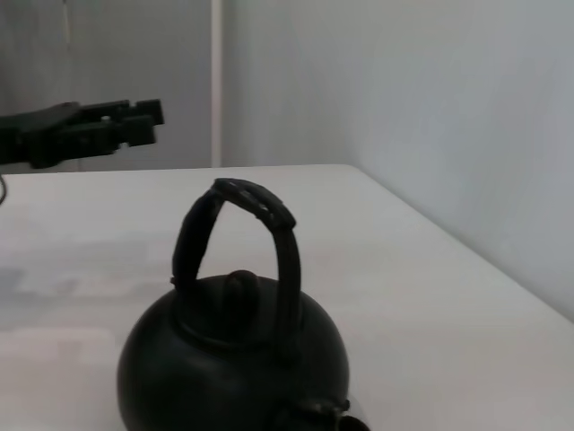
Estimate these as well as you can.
Work out whether the spot at pixel (214, 390) or the spot at pixel (186, 294) is the more distant one.
=> the spot at pixel (186, 294)
Give the depth of the spot at pixel (243, 108) relative to the camera.
=> about 123.3 cm
Does the spot at pixel (250, 195) appear deeper in the image than the spot at pixel (97, 400)? Reply YES or NO.
=> NO
Tell me the distance from the viewpoint to the spot at pixel (123, 325).
=> about 42.8 cm
Please report the distance between the lens and the spot at pixel (463, 253).
=> about 57.4 cm
